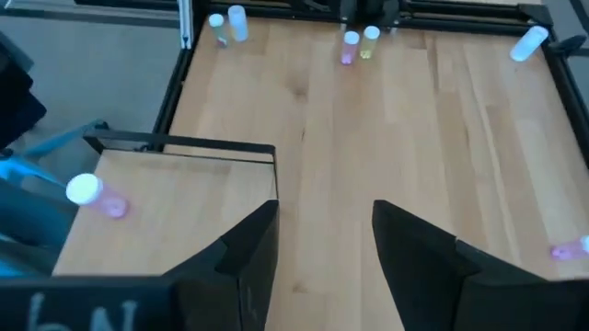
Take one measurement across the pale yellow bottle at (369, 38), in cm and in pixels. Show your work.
Real size ≈ 6.3 cm
Edges: (365, 58), (373, 26)
Size in the image = √((373 − 365)² + (58 − 26)²) = 33 px
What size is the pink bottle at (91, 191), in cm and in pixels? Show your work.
Real size ≈ 6.2 cm
Edges: (68, 183), (128, 205)
Size in the image = √((128 − 68)² + (205 − 183)²) = 64 px
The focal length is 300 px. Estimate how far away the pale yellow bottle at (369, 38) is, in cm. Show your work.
Distance from the camera = focal length × real size / size in the image = 300 × 6.3 / 33 = 57.3 cm
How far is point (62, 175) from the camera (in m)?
1.345
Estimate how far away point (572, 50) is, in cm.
58.7
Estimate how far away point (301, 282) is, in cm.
41.2
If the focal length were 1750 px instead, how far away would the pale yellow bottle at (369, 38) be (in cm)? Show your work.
Distance from the camera = focal length × real size / size in the image = 1750 × 6.3 / 33 = 334.1 cm
